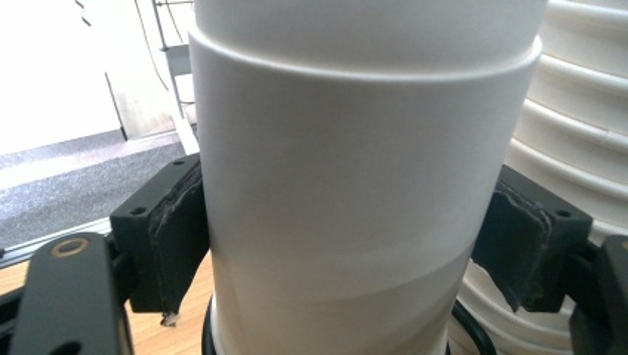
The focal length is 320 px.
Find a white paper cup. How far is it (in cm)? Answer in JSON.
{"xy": [406, 36], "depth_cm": 4.3}
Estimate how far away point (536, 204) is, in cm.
7.2
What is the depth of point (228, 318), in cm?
8.5
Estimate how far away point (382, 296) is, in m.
0.07
